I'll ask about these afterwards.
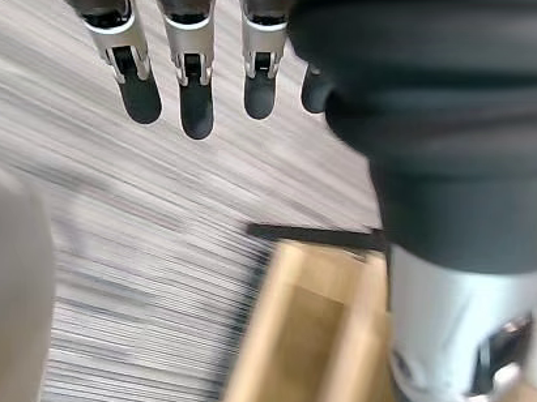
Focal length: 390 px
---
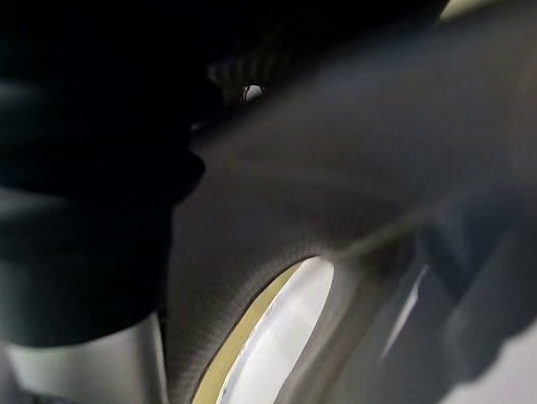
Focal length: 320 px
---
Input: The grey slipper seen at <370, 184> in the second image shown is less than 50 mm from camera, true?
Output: nope
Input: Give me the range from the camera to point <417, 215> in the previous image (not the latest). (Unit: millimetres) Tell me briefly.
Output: 65 mm.
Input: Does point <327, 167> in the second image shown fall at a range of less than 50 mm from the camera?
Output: nope
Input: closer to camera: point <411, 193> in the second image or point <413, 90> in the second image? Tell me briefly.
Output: Should be point <413, 90> in the second image.
